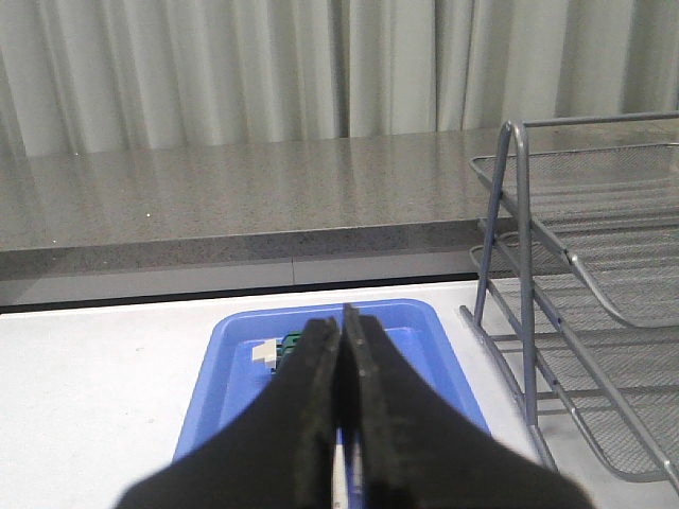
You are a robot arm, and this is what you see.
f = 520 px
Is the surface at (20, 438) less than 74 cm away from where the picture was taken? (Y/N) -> Y
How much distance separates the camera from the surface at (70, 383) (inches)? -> 22.9 in
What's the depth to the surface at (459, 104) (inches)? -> 48.2 in
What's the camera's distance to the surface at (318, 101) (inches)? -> 47.7 in
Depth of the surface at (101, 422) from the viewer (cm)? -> 52.2 cm
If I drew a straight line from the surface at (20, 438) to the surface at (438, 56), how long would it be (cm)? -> 105.7 cm
